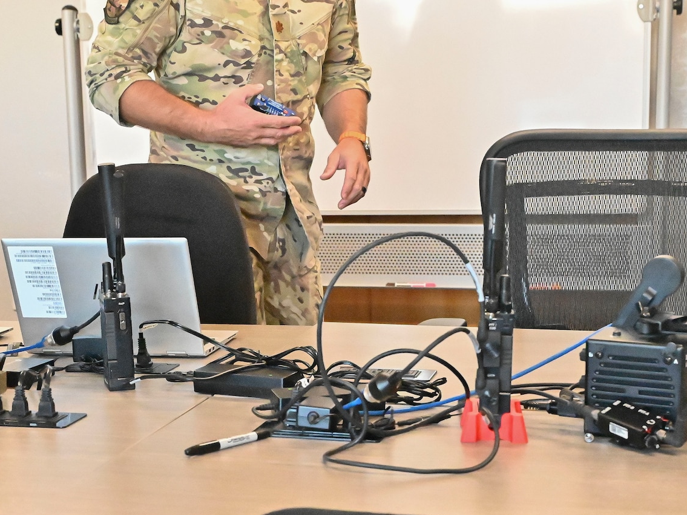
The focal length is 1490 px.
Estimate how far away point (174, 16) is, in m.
3.209
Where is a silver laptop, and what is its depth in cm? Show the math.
Position in the image: (77, 279)
Opposite edges: (7, 270), (235, 333)
Span in pixels = sqrt((235 - 7)**2 + (333 - 270)**2) = 237 px
Actual span ~ 40.0 cm
Distance from the camera = focal length * actual span / span in pixels = 1490 * 40.0 / 237 = 251.5 cm
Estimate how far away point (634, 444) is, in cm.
200.3
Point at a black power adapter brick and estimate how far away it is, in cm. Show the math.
Position in the image: (243, 379)
Opposite edges: (192, 381), (304, 376)
Span in pixels = sqrt((304 - 192)**2 + (381 - 376)**2) = 112 px
Actual span ~ 17.5 cm
Distance from the camera = focal length * actual span / span in pixels = 1490 * 17.5 / 112 = 232.8 cm
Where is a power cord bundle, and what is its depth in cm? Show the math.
Position in the image: (362, 398)
Opposite edges: (391, 471), (396, 233)
Span in pixels = sqrt((396 - 391)**2 + (471 - 233)**2) = 238 px
Actual span ~ 33.1 cm
Distance from the camera = focal length * actual span / span in pixels = 1490 * 33.1 / 238 = 207.2 cm
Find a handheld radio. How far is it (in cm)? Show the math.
Position in the image: (495, 300)
Opposite edges: (495, 160), (495, 428)
Span in pixels = 428 - 160 = 268 px
Actual span ~ 37.4 cm
Distance from the camera = focal length * actual span / span in pixels = 1490 * 37.4 / 268 = 207.9 cm
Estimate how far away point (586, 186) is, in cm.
290.8
